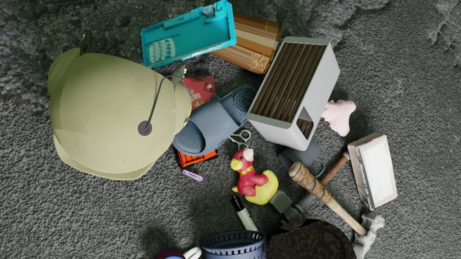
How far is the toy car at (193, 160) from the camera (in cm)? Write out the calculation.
Edge pixels: (176, 158), (217, 157)
Physical span parallel to the image plane ≈ 9.5 cm
Apparent span = √((217 - 176)² + (158 - 157)²) = 41 px
Focal length ≈ 330 px
Distance from the camera = focal length · physical span / apparent span = 330 · 9.5 / 41 = 76.5 cm
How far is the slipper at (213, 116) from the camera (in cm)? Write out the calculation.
Edge pixels: (181, 152), (252, 87)
Physical span parallel to the image plane ≈ 21.5 cm
Apparent span = √((252 - 181)² + (152 - 87)²) = 96 px
Distance from the camera = focal length · physical span / apparent span = 330 · 21.5 / 96 = 73.9 cm
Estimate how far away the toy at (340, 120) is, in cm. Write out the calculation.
Edge pixels: (350, 100), (340, 136)
Physical span parallel to the image plane ≈ 9.6 cm
Apparent span = √((350 - 340)² + (136 - 100)²) = 37 px
Distance from the camera = focal length · physical span / apparent span = 330 · 9.6 / 37 = 85.6 cm
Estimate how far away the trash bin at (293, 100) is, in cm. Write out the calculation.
Edge pixels: (317, 38), (272, 142)
Physical span parallel to the image plane ≈ 26.7 cm
Apparent span = √((317 - 272)² + (142 - 38)²) = 113 px
Distance from the camera = focal length · physical span / apparent span = 330 · 26.7 / 113 = 78.0 cm
